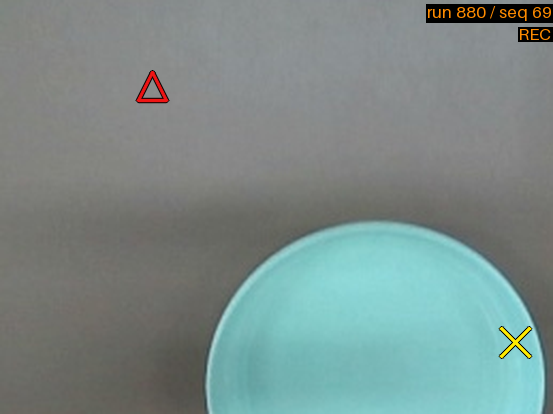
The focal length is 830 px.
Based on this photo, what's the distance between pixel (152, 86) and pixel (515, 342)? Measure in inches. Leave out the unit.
10.2
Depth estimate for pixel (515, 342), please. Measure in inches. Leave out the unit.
18.8
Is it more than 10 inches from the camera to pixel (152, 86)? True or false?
true
